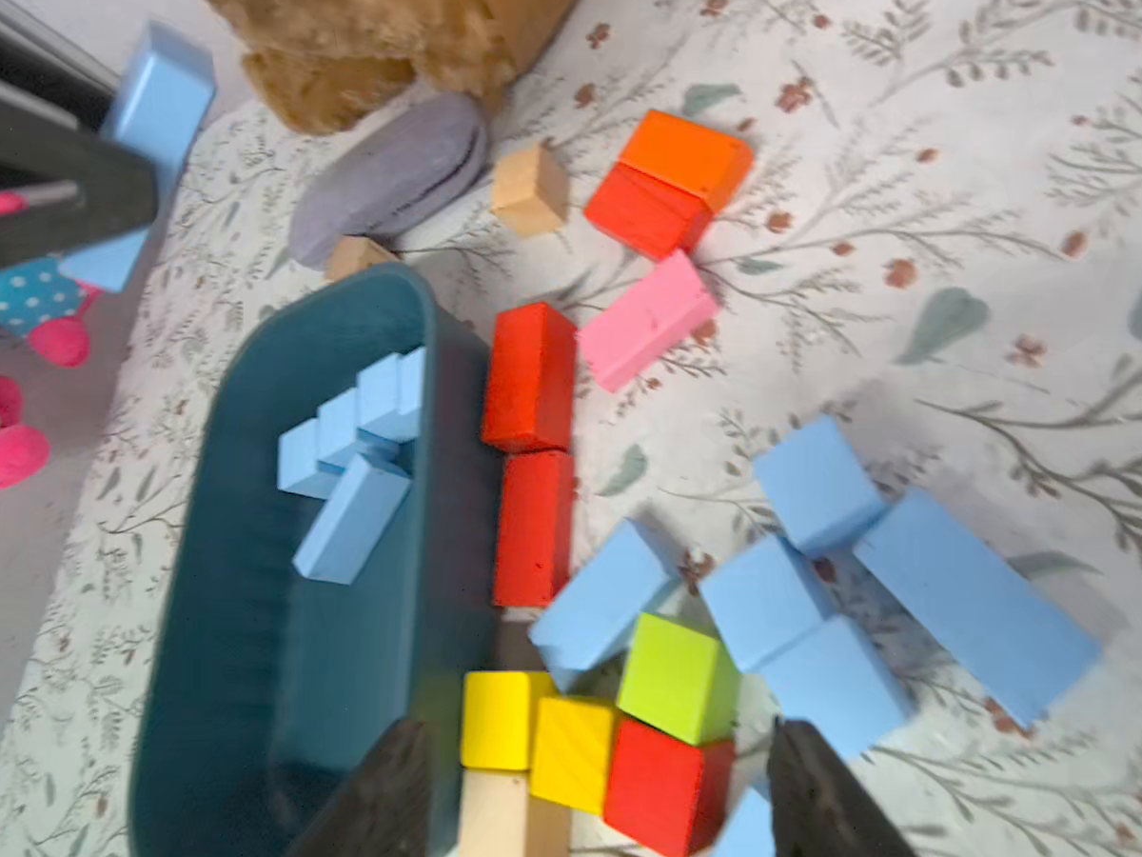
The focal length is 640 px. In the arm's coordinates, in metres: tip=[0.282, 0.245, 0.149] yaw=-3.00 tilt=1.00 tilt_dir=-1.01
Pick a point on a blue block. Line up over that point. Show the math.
Blue block: at (1004, 631)
Where the gripper would land: (839, 727)
Error right in the image ≈ 0.051 m
Error up in the image ≈ 0.024 m
Image right, in the arm's axes = (cos(yaw), sin(yaw)) = (cos(-3.00), sin(-3.00)) = (-0.990, -0.141)
Image up, in the arm's axes = (-sin(yaw), cos(yaw)) = (0.141, -0.990)
Move = error right × image right + error up × image up = 0.051 × (-0.990, -0.141) + 0.024 × (0.141, -0.990) = (-0.047, -0.031) m
New position = tip + move = (0.282, 0.245) + (-0.047, -0.031) = (0.235, 0.214) m
Length of the move = √((-0.047)² + (-0.031)²) = 0.056 m
Lined up before the move (within 0.02 m)? 0.056 ≥ 0.02, so no
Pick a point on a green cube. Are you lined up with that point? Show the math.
Green cube: at (680, 683)
Where the gripper would land: (839, 727)
Error right in the image ≈ -0.041 m
Error up in the image ≈ 0.012 m
Image right, in the arm's axes = (cos(yaw), sin(yaw)) = (cos(-3.00), sin(-3.00)) = (-0.990, -0.141)
Image up, in the arm's axes = (-sin(yaw), cos(yaw)) = (0.141, -0.990)
Move = error right × image right + error up × image up = -0.041 × (-0.990, -0.141) + 0.012 × (0.141, -0.990) = (0.042, -0.006) m
New position = tip + move = (0.282, 0.245) + (0.042, -0.006) = (0.324, 0.239) m
Length of the move = √(0.042² + (-0.006)²) = 0.042 m
Lined up (within 0.02 m)? 0.042 ≥ 0.02, so no
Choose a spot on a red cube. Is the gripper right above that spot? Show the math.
Red cube: at (668, 778)
Where the gripper would land: (839, 727)
Error right in the image ≈ -0.046 m
Error up in the image ≈ -0.014 m
Image right, in the arm's axes = (cos(yaw), sin(yaw)) = (cos(-3.00), sin(-3.00)) = (-0.990, -0.141)
Image up, in the arm's axes = (-sin(yaw), cos(yaw)) = (0.141, -0.990)
Move = error right × image right + error up × image up = -0.046 × (-0.990, -0.141) + (-0.014) × (0.141, -0.990) = (0.044, 0.020) m
New position = tip + move = (0.282, 0.245) + (0.044, 0.020) = (0.326, 0.265) m
Length of the move = √(0.044² + 0.020²) = 0.048 m
Lined up (within 0.02 m)? 0.048 ≥ 0.02, so no
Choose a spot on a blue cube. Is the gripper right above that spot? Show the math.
Blue cube: at (763, 591)
Where the gripper would land: (839, 727)
Error right in the image ≈ -0.011 m
Error up in the image ≈ 0.036 m
Image right, in the arm's axes = (cos(yaw), sin(yaw)) = (cos(-3.00), sin(-3.00)) = (-0.990, -0.141)
Image up, in the arm's axes = (-sin(yaw), cos(yaw)) = (0.141, -0.990)
Move = error right × image right + error up × image up = -0.011 × (-0.990, -0.141) + 0.036 × (0.141, -0.990) = (0.016, -0.034) m
New position = tip + move = (0.282, 0.245) + (0.016, -0.034) = (0.298, 0.211) m
Length of the move = √(0.016² + (-0.034)²) = 0.038 m
Lined up (within 0.02 m)? 0.038 ≥ 0.02, so no
